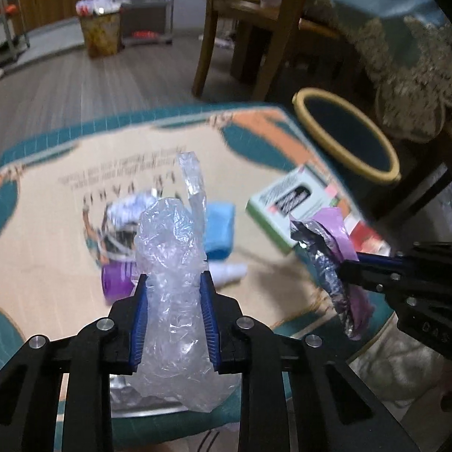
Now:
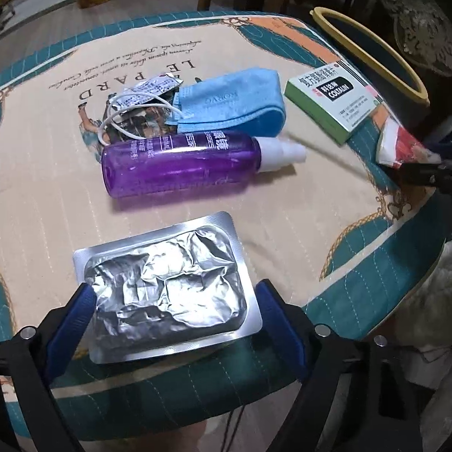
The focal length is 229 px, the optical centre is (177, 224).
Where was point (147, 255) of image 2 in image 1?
hidden
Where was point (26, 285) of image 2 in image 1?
hidden
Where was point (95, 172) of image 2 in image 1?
[95, 277]
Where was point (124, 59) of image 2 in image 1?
[120, 164]
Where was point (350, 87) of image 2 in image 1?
[308, 194]
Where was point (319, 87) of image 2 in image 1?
[276, 203]
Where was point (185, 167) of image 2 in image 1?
hidden
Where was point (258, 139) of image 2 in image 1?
[209, 264]
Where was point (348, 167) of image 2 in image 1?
[288, 272]
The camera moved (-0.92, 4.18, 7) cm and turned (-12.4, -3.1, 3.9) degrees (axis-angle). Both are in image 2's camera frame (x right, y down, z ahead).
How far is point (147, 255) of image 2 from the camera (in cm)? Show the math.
Same point in image 1: hidden, so can't triangulate
Estimated depth ≈ 11.7 cm
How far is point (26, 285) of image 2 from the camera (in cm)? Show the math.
Same point in image 1: hidden, so can't triangulate
Estimated depth ≈ 12.2 cm
